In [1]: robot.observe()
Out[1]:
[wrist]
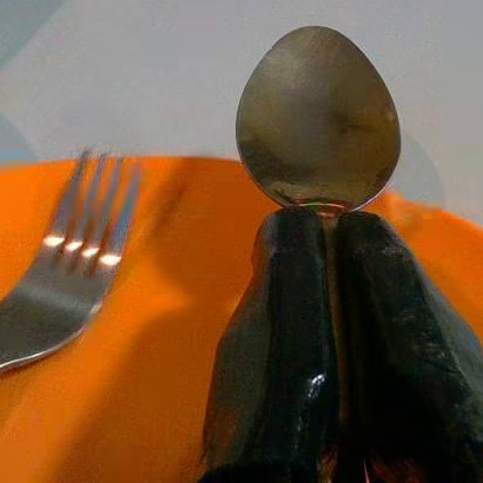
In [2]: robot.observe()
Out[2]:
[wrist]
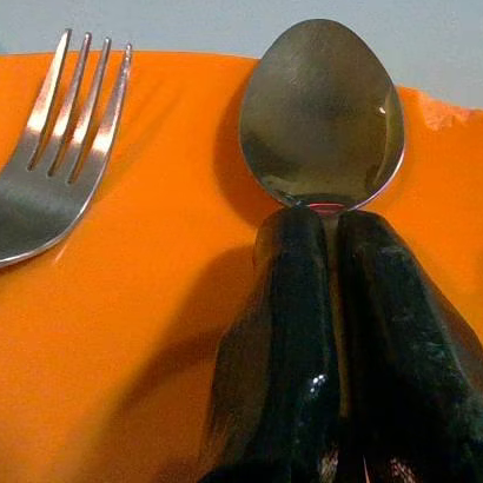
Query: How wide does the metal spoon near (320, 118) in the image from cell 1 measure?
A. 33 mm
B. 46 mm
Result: B
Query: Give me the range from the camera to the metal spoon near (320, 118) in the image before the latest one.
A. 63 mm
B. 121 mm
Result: B
